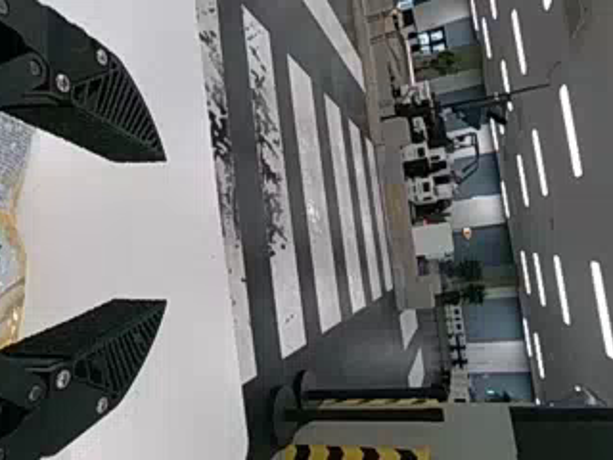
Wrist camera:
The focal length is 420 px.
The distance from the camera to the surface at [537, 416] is 134 centimetres.
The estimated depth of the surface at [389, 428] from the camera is 245 centimetres.
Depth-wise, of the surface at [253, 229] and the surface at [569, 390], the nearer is the surface at [253, 229].
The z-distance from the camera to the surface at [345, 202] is 443 centimetres.
